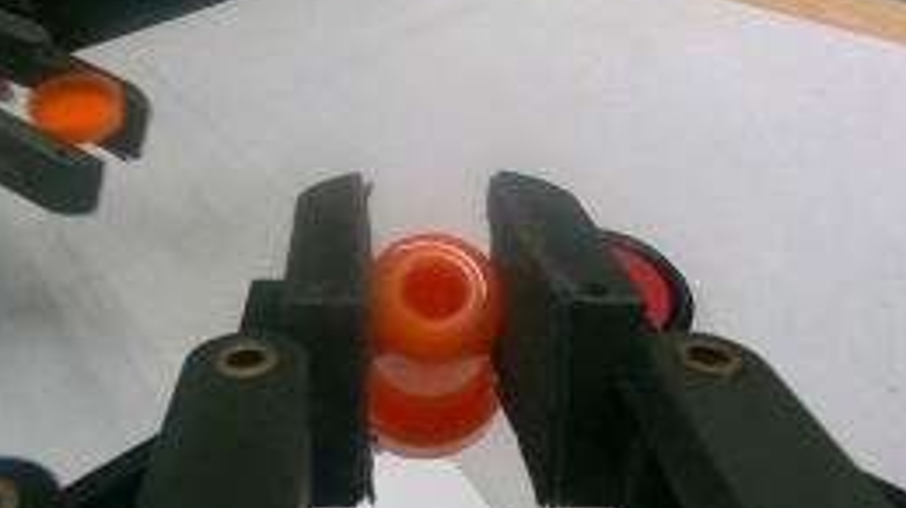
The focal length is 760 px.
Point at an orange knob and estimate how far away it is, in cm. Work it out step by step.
Pixel: (439, 285)
Edges: (437, 236), (437, 453)
Apparent span = 453 − 236 = 217 px
Real span ≈ 2.7 cm
Distance from the camera = focal length × real span / apparent span = 760 × 2.7 / 217 = 9.5 cm
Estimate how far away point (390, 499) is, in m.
0.215
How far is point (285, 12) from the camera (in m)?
0.521
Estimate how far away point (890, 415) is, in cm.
21.4
